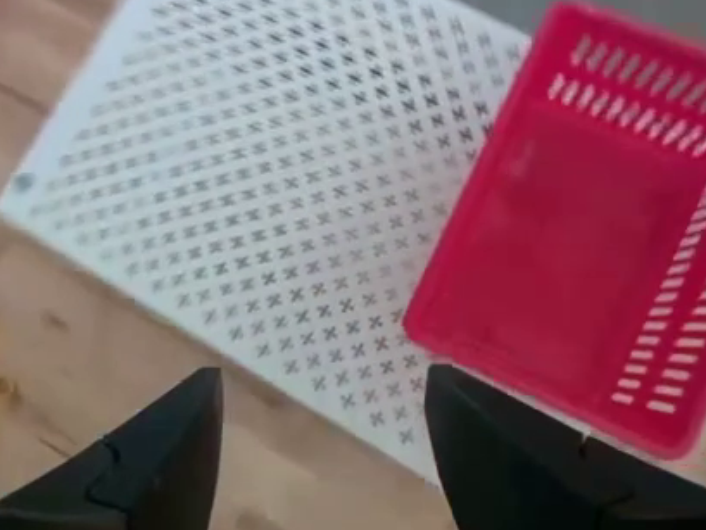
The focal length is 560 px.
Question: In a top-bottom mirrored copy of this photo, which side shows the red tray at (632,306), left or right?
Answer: right

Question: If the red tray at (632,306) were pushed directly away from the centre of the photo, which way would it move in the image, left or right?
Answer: right

